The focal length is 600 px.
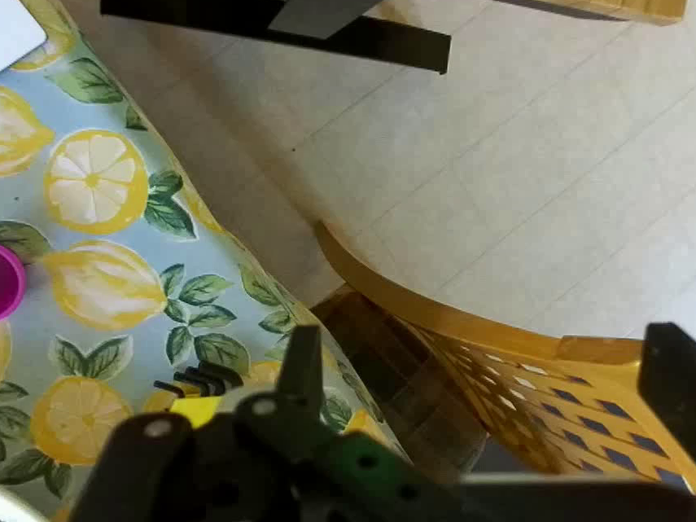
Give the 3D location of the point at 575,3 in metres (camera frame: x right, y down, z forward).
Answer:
(0.228, -0.257, 0.593)

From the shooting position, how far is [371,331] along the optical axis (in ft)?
2.991

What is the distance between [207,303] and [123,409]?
114mm

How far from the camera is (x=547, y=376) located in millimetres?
569

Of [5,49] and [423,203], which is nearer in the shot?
[5,49]

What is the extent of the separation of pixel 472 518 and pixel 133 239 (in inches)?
17.83

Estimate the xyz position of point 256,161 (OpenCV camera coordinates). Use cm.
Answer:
(-19.6, -21.3, 129.2)

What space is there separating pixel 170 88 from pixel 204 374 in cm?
86.4

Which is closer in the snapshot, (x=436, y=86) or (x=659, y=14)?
(x=659, y=14)

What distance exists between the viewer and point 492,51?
137.9 cm

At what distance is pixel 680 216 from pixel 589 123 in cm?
42.2

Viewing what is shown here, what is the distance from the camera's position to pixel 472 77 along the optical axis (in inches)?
54.42

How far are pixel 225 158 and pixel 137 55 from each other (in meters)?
0.255

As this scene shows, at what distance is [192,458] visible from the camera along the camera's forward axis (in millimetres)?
107

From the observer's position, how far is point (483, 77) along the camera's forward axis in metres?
1.389

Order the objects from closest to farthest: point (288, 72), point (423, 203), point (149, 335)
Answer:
point (149, 335), point (288, 72), point (423, 203)

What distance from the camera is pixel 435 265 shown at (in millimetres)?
1475

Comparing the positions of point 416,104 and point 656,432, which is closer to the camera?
point 656,432

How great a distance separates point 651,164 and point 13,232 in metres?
1.565

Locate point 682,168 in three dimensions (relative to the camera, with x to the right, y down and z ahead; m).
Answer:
(0.918, -0.255, 1.611)

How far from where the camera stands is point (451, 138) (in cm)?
140.5

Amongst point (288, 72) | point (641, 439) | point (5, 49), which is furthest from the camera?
point (288, 72)

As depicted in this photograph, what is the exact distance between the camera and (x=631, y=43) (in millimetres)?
1474
